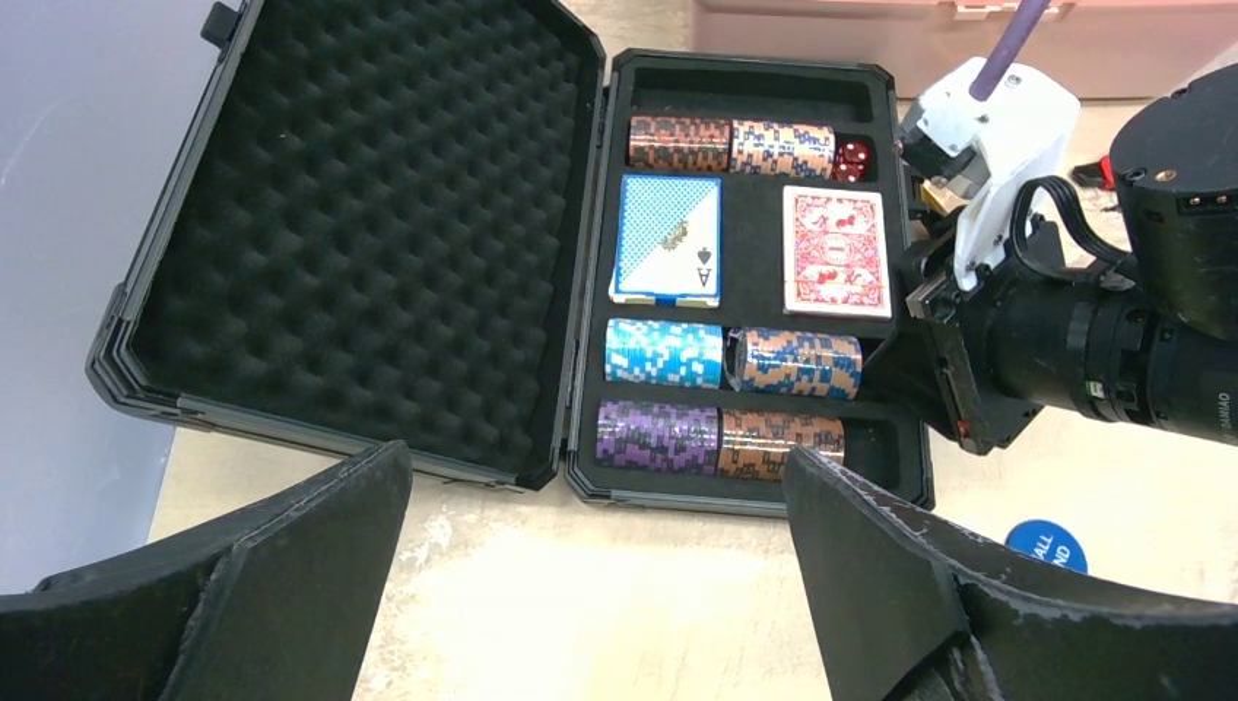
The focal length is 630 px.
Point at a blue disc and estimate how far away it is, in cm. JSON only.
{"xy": [1038, 536], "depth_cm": 39.2}
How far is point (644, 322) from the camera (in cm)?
37.5
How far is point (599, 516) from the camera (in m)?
0.397
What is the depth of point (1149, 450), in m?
0.413
